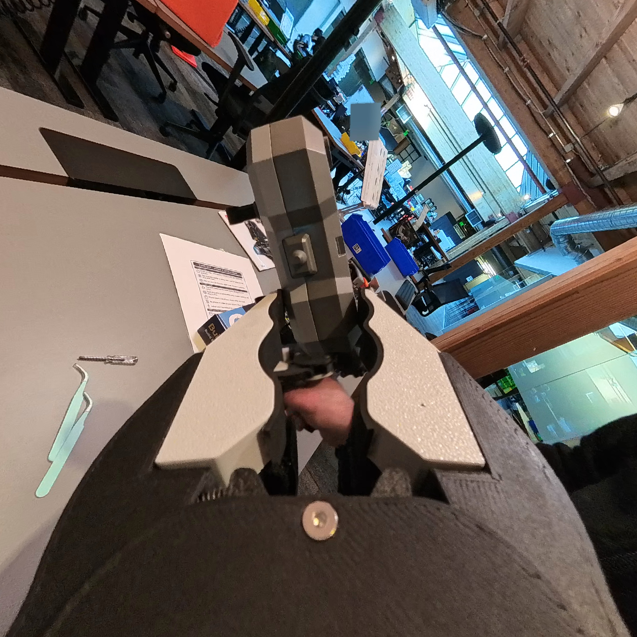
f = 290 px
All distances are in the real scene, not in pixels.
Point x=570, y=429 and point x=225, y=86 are 142.3 in apart.
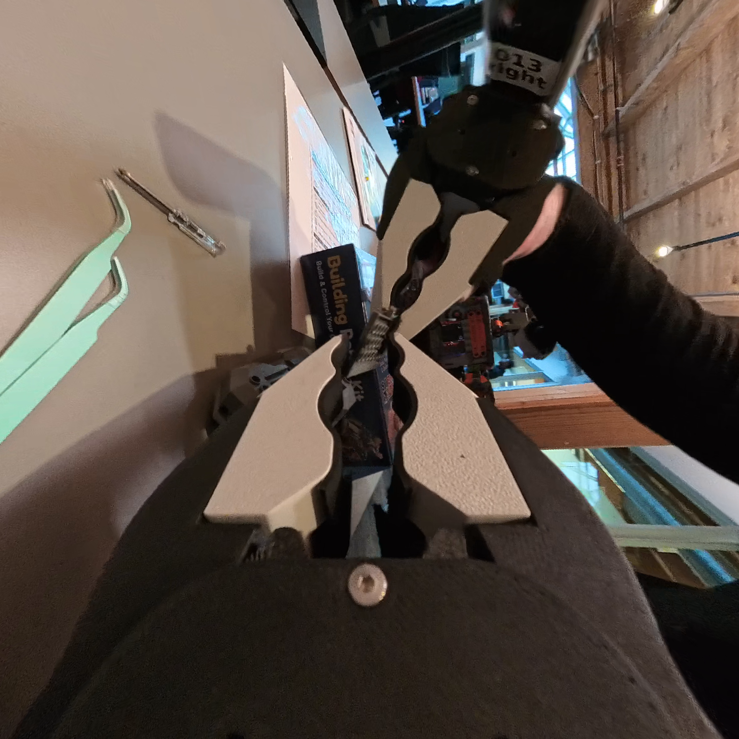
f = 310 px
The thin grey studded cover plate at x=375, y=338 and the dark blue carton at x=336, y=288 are 5.8 in apart.
